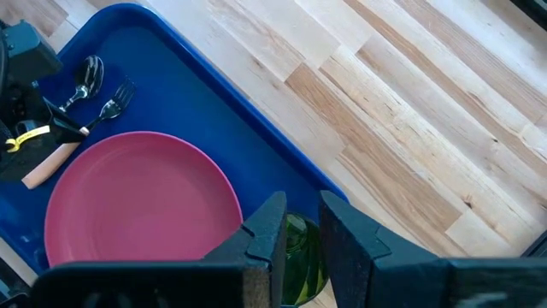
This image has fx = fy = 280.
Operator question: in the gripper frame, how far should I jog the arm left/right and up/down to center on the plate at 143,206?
left by 19.3 cm / down by 13.9 cm

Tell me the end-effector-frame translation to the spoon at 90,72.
left by 26.6 cm / up by 3.0 cm / forward by 29.0 cm

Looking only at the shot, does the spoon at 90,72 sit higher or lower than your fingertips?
higher

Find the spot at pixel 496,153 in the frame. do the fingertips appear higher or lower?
lower

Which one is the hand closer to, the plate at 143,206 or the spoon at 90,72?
the plate

